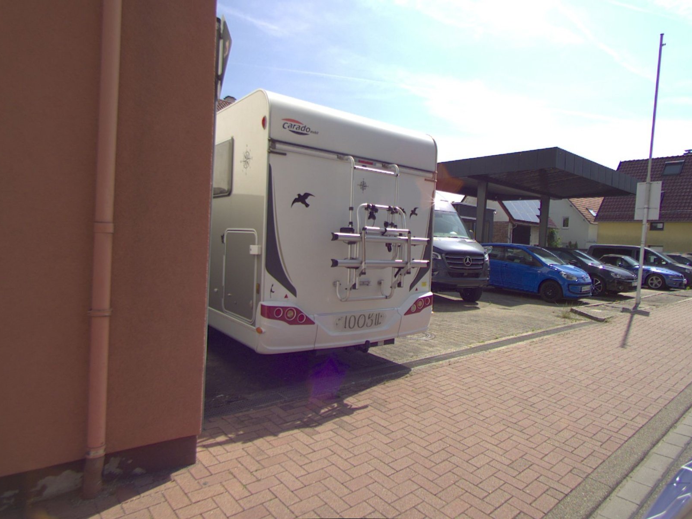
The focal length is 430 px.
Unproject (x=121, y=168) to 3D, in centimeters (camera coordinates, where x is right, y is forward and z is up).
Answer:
(-140, 269, 54)

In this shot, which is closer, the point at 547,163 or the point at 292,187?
the point at 292,187

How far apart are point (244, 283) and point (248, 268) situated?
0.43 feet

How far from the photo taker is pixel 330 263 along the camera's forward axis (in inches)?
148

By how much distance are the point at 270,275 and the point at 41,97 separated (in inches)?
86.7

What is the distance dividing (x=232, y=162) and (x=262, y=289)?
111 cm

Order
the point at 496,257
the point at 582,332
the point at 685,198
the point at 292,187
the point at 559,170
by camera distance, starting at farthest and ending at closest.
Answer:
1. the point at 685,198
2. the point at 559,170
3. the point at 496,257
4. the point at 582,332
5. the point at 292,187

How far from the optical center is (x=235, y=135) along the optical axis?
363 cm

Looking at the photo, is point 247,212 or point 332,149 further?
point 332,149

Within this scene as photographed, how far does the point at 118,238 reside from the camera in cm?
271

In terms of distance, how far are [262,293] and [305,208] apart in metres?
0.84

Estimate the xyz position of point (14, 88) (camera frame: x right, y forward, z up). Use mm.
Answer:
(-1526, 1983, 758)

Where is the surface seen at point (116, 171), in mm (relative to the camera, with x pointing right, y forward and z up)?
(-1424, 2677, 526)

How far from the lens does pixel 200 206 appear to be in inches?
138

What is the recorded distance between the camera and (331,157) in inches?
166

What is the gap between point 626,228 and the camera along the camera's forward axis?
33255 mm

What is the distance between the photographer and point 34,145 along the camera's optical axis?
2056 mm

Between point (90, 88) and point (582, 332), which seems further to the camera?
point (582, 332)

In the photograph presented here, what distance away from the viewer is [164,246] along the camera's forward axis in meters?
4.38

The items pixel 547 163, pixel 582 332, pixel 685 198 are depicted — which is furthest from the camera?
pixel 685 198

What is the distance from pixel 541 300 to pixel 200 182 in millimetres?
9862

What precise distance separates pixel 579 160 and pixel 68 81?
50.3ft

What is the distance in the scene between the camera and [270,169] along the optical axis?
3836 mm
